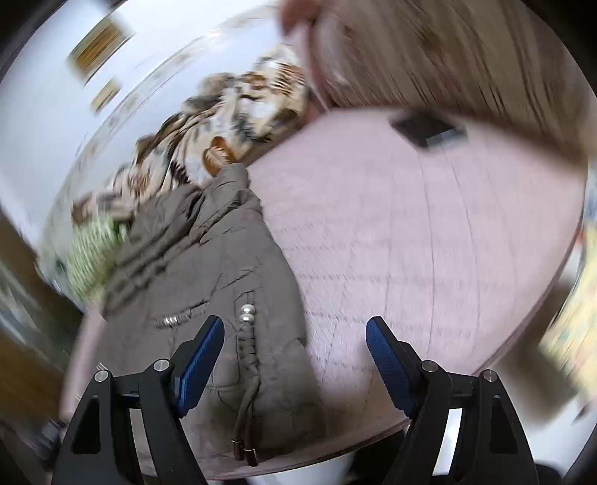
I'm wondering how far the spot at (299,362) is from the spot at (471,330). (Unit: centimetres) About 12.0 cm.
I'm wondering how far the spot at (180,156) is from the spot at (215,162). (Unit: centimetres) About 13.8 cm.
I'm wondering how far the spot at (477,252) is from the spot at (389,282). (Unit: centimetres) About 8.1 cm.
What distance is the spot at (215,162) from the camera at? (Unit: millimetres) Roughly 640 mm from the viewpoint.
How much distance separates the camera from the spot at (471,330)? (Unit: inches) It's 4.5 in away.
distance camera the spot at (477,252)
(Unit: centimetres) I'd say 14.2 cm.
